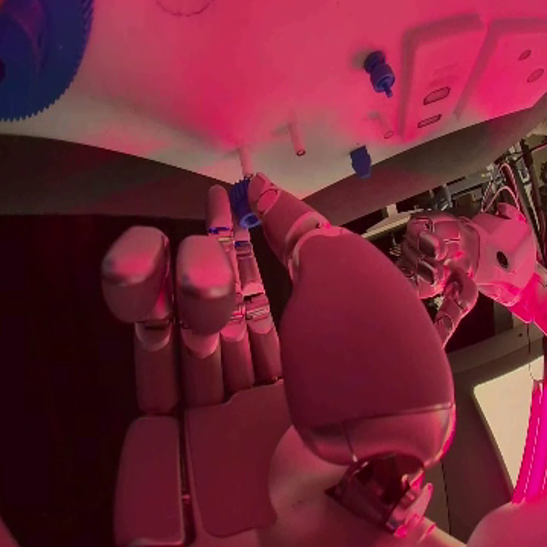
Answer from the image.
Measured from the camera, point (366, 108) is 12 cm away.
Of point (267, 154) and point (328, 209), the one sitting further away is point (328, 209).
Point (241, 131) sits 12 cm from the camera.
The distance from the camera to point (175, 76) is 7 cm.
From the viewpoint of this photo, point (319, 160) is 19 cm away.
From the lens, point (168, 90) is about 7 cm away.
